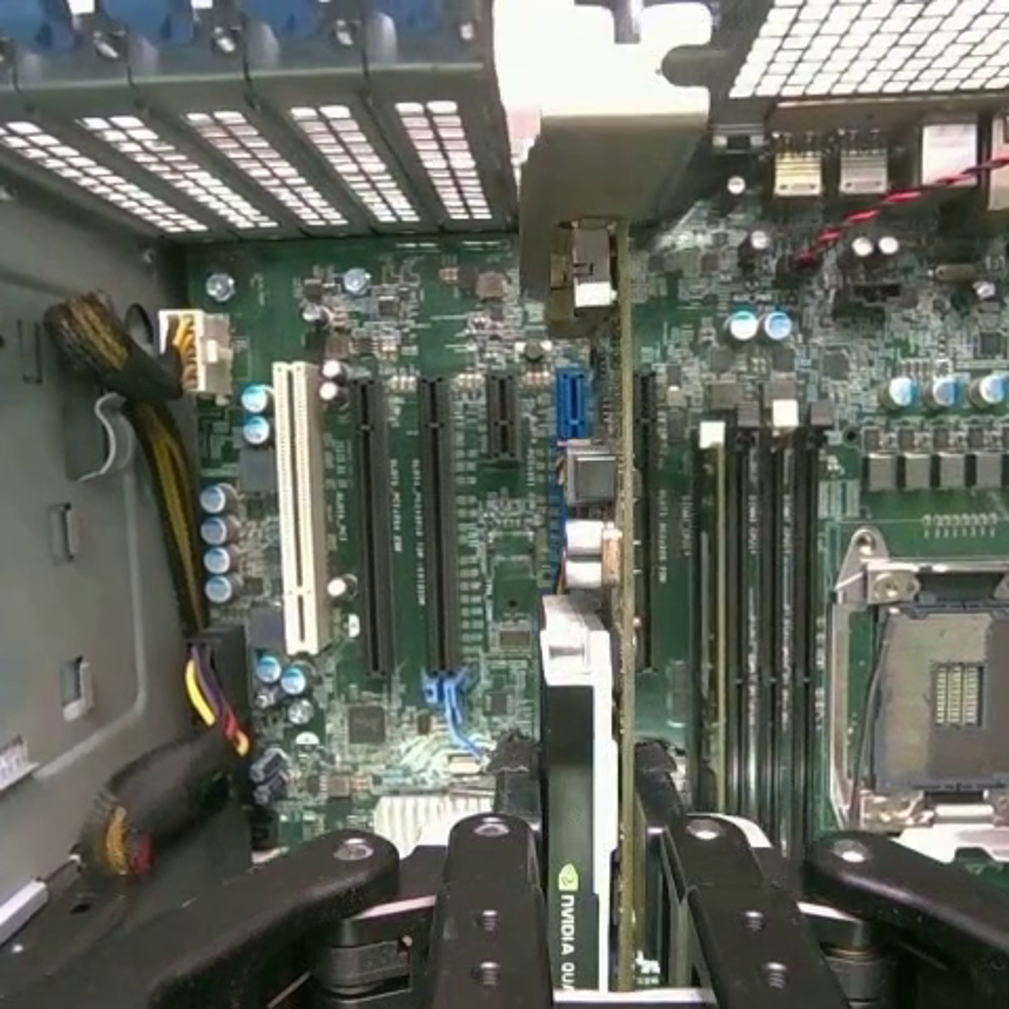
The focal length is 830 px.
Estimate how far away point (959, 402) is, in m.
0.245
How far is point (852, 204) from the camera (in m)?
0.236
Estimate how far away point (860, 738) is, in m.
0.254
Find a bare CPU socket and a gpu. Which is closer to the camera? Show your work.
Bare CPU socket: pixel (955, 694), depth ≈ 25.2 cm
Gpu: pixel (581, 694), depth ≈ 13.0 cm
Comparison: 13.0 < 25.2
Closer to the camera: gpu
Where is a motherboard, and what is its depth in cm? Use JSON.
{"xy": [385, 316], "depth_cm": 25.0}
